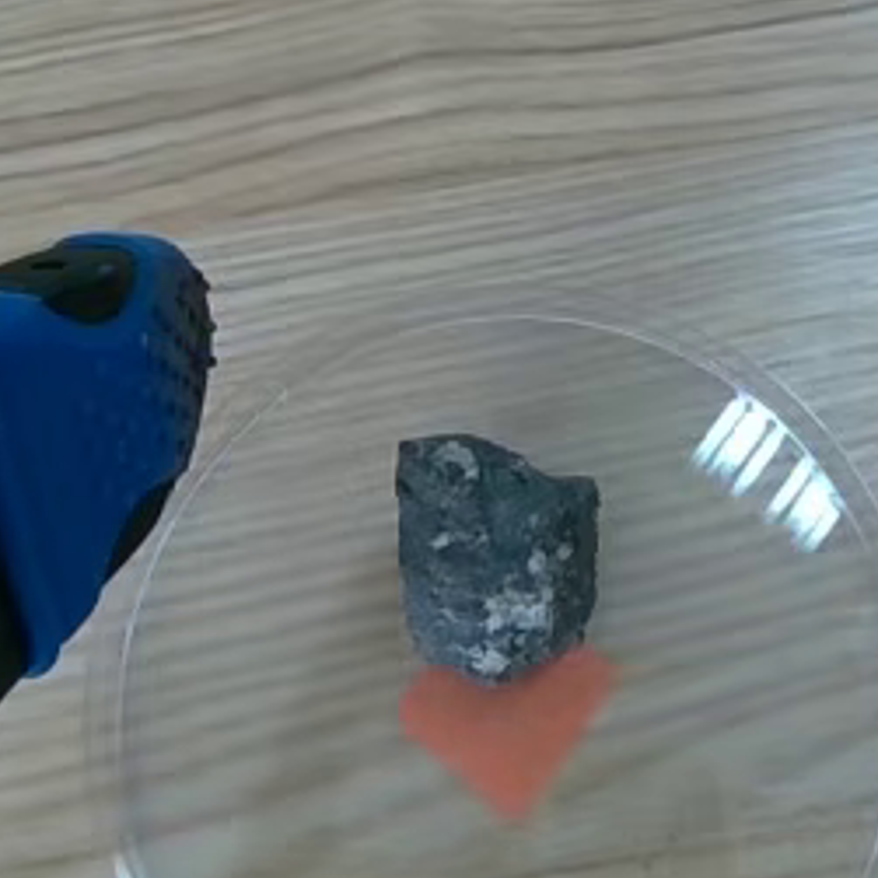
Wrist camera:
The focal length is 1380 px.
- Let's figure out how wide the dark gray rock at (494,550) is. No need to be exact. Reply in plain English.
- I'd put it at 2cm.
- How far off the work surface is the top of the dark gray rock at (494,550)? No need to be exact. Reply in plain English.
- It reaches 2cm.
